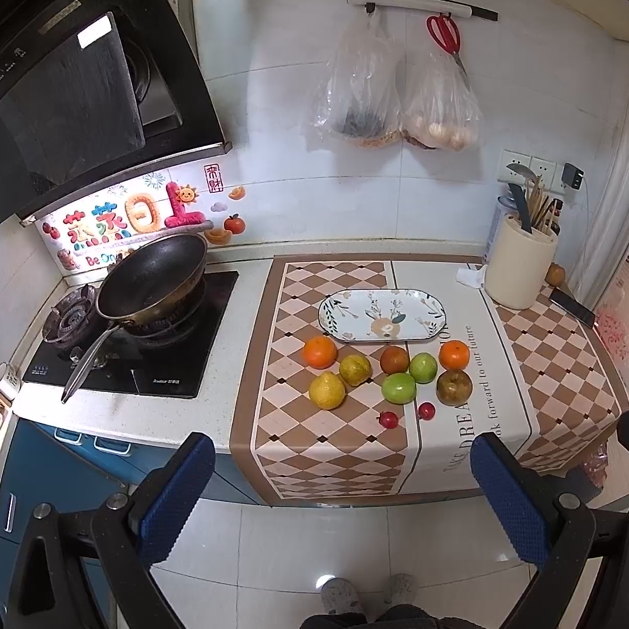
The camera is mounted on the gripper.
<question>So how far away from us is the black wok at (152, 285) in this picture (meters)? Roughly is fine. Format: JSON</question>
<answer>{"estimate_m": 0.70}</answer>
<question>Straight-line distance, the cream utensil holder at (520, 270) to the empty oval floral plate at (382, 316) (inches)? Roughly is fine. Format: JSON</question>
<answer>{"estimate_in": 14}</answer>
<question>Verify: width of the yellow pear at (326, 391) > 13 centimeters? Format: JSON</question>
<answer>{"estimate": false}</answer>
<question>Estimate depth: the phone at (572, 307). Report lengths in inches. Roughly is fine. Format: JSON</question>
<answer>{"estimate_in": 27}</answer>
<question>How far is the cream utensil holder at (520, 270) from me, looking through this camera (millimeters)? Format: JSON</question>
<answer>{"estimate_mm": 623}</answer>
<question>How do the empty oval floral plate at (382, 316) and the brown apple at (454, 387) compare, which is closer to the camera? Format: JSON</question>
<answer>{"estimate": "brown apple"}</answer>
